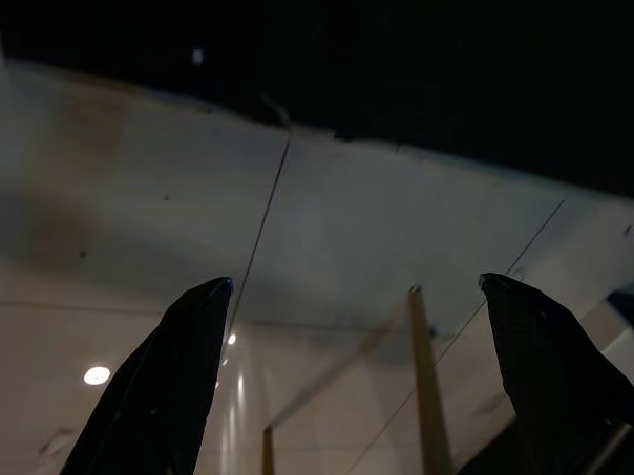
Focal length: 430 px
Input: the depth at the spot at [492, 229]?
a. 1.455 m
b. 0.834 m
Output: b. 0.834 m
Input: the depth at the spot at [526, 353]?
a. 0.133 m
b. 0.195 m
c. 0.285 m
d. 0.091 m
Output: d. 0.091 m
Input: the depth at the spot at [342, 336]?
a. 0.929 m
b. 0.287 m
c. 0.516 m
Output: a. 0.929 m
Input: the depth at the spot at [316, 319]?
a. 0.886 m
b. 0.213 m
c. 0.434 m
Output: a. 0.886 m
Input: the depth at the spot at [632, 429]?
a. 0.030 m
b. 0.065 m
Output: b. 0.065 m
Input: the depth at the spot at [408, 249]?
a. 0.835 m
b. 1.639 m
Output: a. 0.835 m
